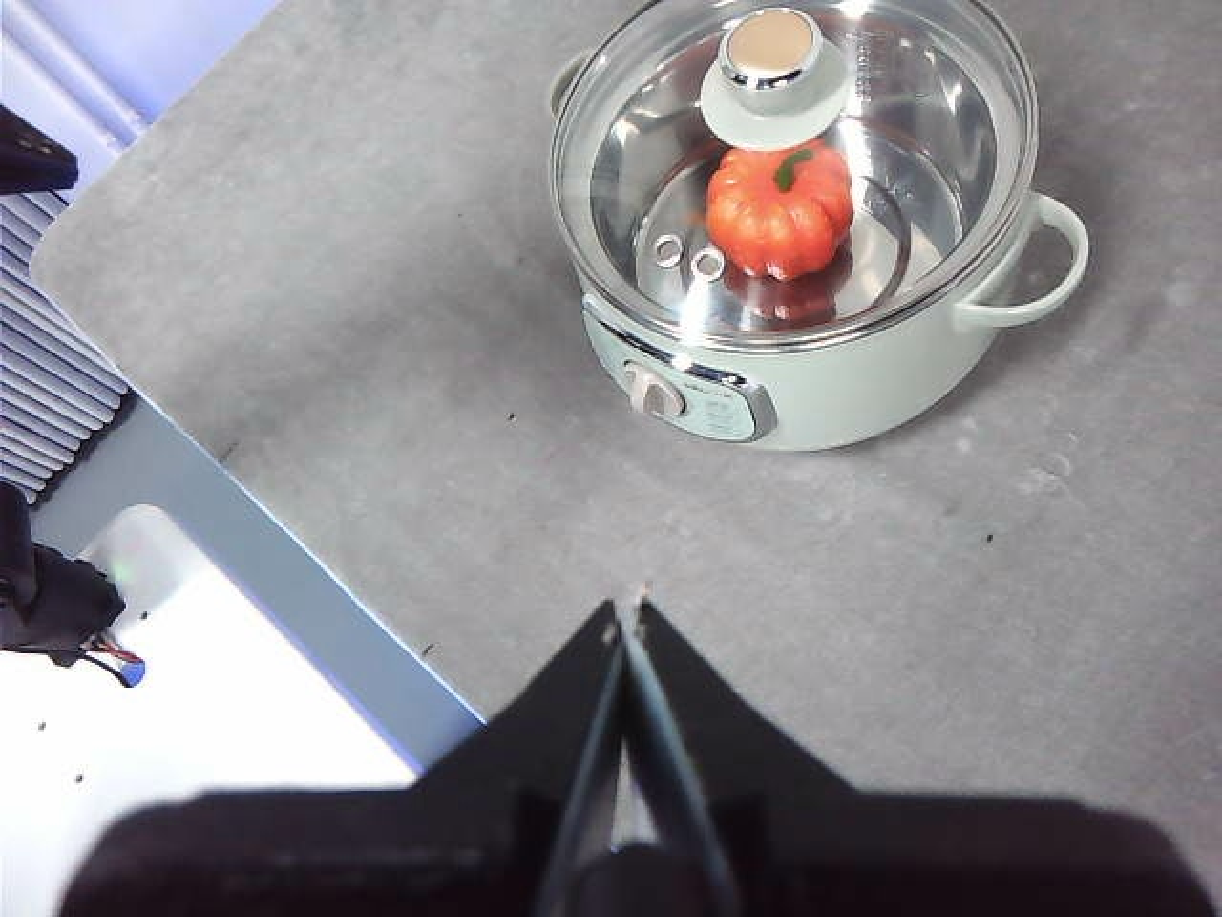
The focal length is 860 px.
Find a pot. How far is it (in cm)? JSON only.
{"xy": [842, 390], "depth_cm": 42.3}
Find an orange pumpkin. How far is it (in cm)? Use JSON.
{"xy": [779, 205], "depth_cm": 46.0}
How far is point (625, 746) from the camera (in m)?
0.121
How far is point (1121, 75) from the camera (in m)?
0.563
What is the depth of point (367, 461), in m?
0.582
